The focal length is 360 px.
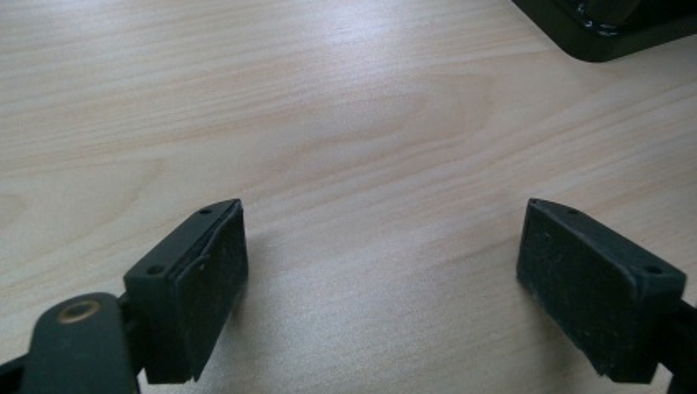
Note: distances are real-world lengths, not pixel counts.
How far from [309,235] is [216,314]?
0.04 metres

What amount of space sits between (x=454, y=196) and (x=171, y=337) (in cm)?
8.9

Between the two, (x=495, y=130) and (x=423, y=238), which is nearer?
(x=423, y=238)

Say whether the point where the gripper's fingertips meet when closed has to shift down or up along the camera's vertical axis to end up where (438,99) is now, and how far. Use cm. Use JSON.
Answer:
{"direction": "up", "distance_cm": 4.5}

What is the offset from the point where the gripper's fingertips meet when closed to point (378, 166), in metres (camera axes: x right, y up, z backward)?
(0.001, 0.018, -0.008)

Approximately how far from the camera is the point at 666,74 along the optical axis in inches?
5.66

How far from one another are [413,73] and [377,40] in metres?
0.02

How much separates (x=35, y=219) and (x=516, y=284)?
5.84 inches

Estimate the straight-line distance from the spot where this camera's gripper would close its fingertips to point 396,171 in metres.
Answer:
0.02

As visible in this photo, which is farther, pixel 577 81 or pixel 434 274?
pixel 577 81

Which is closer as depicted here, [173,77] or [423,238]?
[423,238]

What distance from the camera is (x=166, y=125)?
12.9 centimetres

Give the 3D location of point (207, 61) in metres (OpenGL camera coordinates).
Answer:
(-0.058, 0.056, -0.145)

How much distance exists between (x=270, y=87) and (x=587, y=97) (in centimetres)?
12.3

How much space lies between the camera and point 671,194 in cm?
11.8

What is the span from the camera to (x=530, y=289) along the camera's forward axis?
96mm

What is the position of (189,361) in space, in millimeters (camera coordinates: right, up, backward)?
(-28, -29, -62)

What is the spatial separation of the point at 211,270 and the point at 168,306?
13mm

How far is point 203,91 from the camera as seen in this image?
13.7 centimetres

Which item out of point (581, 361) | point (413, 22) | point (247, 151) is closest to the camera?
point (581, 361)

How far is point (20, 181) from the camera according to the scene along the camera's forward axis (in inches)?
4.62

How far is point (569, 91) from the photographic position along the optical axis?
139 mm

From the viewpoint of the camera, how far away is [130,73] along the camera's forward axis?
142mm

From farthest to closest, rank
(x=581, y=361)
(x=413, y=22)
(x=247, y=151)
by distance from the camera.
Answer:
(x=413, y=22)
(x=247, y=151)
(x=581, y=361)

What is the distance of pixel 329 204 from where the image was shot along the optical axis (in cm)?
11.5

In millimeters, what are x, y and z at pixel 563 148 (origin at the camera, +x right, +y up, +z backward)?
(76, 17, -126)

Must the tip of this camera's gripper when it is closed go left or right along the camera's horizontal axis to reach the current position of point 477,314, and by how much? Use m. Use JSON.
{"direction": "right", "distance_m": 0.026}
